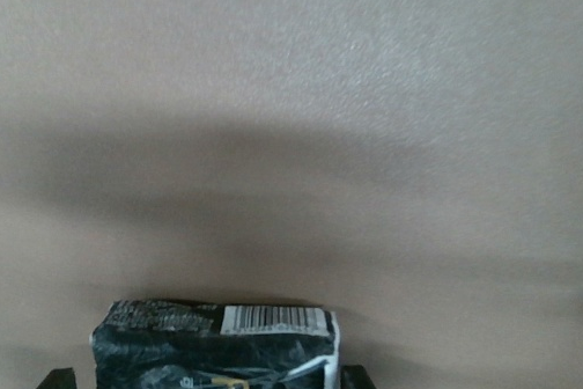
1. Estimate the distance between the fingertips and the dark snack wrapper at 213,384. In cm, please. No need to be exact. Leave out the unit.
3
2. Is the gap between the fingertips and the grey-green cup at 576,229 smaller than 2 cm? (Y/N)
Not in this picture
